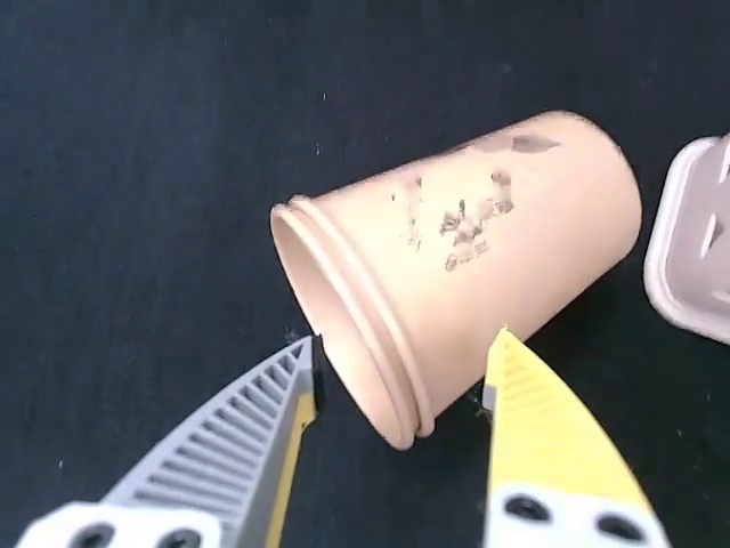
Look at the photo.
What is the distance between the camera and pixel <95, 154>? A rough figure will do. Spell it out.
nineteen centimetres
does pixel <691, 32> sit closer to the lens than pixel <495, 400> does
no
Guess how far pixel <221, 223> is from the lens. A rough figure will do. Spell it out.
nineteen centimetres
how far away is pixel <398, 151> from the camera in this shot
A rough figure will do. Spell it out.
nineteen centimetres
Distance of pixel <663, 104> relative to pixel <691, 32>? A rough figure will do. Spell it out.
three centimetres
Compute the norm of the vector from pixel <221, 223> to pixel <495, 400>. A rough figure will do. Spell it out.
twelve centimetres
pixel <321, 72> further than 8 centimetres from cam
yes
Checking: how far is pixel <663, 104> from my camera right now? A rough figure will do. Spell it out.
twenty centimetres
